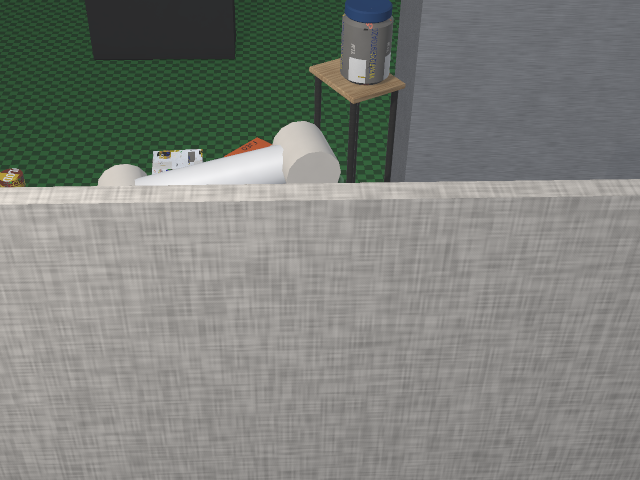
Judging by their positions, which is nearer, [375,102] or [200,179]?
[200,179]

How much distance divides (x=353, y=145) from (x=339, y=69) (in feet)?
0.34

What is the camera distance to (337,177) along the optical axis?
0.96m

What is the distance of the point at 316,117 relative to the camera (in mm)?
1179

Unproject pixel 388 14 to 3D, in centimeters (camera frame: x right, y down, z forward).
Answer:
(8.5, -28.0, 105.1)

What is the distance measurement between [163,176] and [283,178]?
0.466ft

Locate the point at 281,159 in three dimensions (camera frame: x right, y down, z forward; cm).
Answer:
(-4.3, -9.1, 95.6)

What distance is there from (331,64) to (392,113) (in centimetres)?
10.6

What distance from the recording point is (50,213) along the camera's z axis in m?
0.57

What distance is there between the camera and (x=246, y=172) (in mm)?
962

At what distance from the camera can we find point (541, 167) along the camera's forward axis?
2336 mm

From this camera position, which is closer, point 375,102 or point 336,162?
point 336,162

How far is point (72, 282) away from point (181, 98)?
2591 millimetres

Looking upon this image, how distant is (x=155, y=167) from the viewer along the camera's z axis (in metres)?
1.14

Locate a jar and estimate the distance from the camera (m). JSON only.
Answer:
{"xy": [366, 41], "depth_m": 1.058}

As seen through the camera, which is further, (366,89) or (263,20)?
(263,20)

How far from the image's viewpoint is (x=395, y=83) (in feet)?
3.63

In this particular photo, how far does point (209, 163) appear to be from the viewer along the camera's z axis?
979mm
